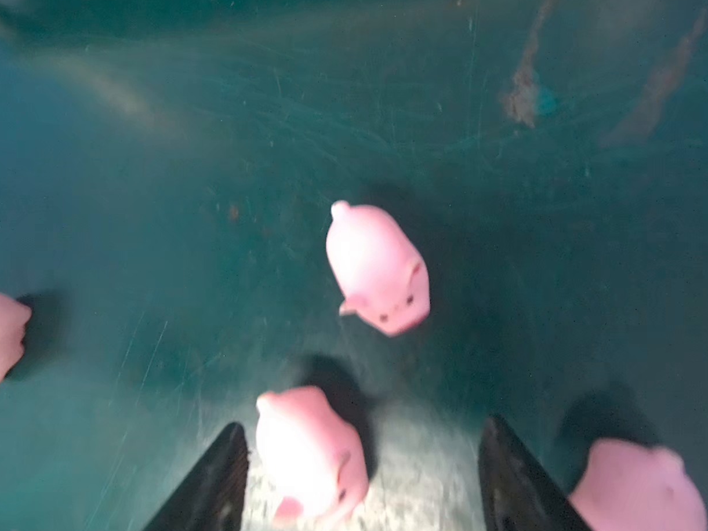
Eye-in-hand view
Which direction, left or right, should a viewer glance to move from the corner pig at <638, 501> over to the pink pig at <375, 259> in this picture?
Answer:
left
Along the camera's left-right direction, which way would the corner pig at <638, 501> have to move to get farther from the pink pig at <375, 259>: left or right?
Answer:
right
